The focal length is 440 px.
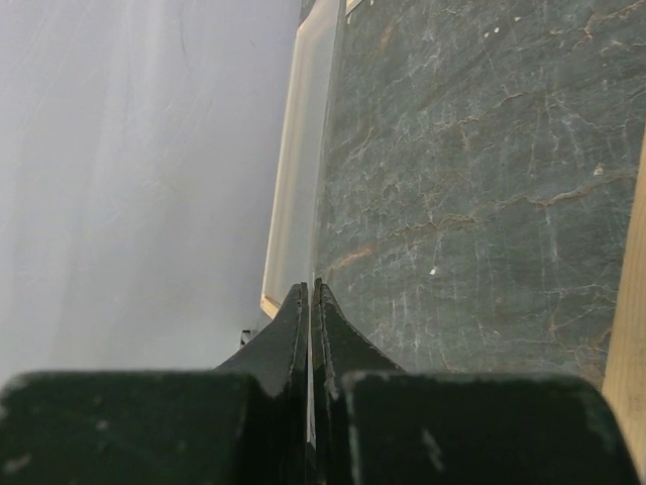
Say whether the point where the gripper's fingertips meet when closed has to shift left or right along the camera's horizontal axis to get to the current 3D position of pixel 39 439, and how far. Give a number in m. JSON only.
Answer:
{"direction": "left", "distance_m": 0.016}

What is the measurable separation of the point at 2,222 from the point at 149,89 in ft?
0.854

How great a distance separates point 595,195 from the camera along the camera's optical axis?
0.543 ft

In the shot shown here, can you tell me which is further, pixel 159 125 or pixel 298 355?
pixel 159 125

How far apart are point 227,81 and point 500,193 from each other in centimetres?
52.5

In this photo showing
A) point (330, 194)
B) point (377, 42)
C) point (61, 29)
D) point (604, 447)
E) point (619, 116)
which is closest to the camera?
point (604, 447)

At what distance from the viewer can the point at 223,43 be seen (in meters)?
0.630

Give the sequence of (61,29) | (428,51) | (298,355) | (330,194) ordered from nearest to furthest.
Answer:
(298,355) → (428,51) → (330,194) → (61,29)

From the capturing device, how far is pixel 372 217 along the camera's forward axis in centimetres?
32.7

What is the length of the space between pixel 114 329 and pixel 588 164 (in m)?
0.617

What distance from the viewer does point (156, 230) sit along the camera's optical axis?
2.038 feet

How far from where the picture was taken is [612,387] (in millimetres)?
131

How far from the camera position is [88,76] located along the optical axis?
1.880 feet

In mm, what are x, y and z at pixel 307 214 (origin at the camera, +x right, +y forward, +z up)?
(-17, 471, 30)

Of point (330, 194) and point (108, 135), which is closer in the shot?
point (330, 194)

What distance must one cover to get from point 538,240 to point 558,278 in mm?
19

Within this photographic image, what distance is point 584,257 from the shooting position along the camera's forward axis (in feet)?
0.546

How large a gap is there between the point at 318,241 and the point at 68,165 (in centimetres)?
38.1

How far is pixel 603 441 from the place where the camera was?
0.031m

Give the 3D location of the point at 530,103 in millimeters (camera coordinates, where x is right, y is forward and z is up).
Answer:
(95, 200, 64)

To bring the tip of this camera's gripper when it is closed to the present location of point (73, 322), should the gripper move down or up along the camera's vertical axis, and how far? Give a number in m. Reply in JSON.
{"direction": "down", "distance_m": 0.094}

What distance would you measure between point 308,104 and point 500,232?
13.80 inches

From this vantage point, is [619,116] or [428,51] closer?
[619,116]

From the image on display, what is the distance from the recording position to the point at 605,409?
3.3cm

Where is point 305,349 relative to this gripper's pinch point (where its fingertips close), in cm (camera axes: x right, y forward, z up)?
(0.0, -6.0, -0.5)

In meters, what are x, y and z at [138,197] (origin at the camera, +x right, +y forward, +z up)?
(-0.259, 0.608, 0.063)

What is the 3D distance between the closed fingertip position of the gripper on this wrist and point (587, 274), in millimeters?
105
